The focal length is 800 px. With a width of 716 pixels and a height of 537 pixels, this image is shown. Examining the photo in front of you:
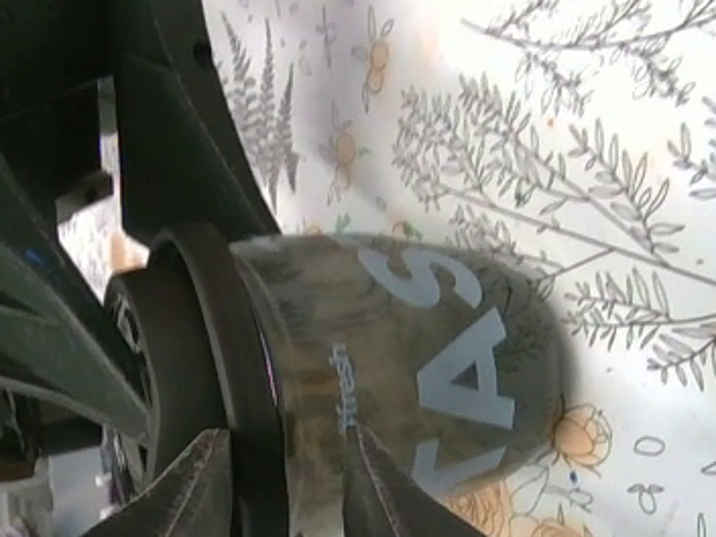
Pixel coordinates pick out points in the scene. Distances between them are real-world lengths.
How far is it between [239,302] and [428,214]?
0.364ft

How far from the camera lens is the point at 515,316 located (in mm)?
208

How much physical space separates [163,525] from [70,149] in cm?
17.7

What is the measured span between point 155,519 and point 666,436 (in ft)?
0.45

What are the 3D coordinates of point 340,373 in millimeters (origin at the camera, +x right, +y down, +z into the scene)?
(-4, 22, 166)

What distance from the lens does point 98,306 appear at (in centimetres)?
18.2

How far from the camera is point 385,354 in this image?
0.574ft

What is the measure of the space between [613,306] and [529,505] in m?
0.07

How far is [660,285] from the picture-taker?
0.19 meters

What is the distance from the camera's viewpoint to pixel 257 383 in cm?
15.2

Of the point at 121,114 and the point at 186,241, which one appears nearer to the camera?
the point at 186,241

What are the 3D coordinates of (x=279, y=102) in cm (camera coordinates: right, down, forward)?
(-3.2, -6.7, 33.0)

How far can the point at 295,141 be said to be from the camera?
0.32 meters

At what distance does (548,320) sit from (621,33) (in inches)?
2.84

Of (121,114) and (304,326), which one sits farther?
(121,114)

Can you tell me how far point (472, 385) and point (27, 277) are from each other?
0.11 metres

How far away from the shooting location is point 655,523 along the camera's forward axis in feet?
0.63

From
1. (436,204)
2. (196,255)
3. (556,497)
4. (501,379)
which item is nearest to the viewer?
(196,255)

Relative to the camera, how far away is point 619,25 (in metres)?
0.19

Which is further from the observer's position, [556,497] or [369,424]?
[556,497]

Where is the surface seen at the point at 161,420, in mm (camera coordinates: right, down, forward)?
(-38, 30, 152)

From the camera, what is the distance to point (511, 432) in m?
0.20

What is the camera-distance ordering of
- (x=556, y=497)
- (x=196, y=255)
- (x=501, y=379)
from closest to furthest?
(x=196, y=255) → (x=501, y=379) → (x=556, y=497)
